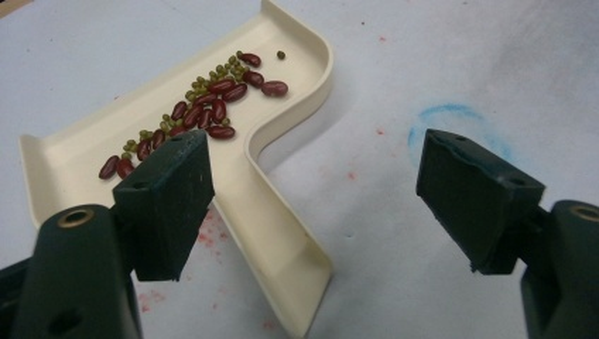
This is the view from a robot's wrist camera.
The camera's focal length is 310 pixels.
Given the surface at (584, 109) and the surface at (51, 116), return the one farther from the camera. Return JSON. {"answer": "surface at (51, 116)"}
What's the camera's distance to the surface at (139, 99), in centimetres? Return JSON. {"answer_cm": 20.3}
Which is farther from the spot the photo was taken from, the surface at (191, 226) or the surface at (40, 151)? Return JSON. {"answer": "surface at (40, 151)"}
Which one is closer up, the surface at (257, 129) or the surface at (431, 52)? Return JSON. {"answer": "surface at (257, 129)"}
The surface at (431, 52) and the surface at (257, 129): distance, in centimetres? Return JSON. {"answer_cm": 11.4}
